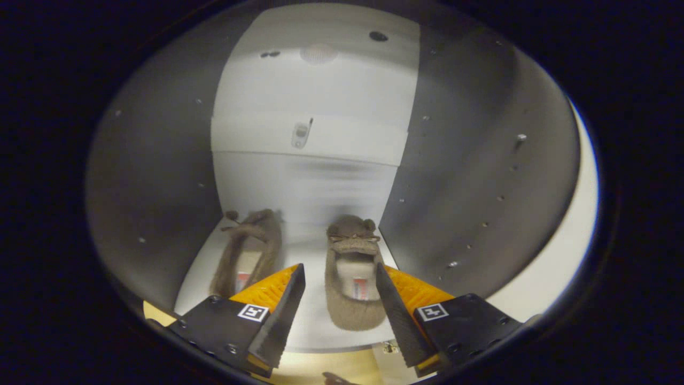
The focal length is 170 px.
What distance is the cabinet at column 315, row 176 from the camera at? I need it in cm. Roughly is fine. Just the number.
29
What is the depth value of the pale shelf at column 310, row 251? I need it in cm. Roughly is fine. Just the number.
28
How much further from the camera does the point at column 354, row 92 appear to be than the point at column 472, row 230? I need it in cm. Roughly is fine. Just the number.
9
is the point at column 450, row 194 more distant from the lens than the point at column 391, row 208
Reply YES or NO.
NO
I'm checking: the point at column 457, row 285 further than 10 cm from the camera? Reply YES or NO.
YES
